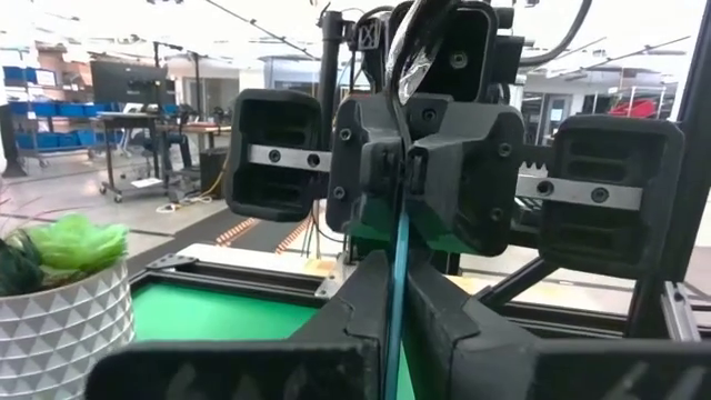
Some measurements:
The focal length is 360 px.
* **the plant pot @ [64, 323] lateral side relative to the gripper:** Left
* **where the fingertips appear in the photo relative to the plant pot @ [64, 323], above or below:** Above
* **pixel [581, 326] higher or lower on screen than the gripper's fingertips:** Lower
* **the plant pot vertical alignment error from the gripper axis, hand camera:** 15.1 centimeters down
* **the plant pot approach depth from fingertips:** 16.0 centimeters
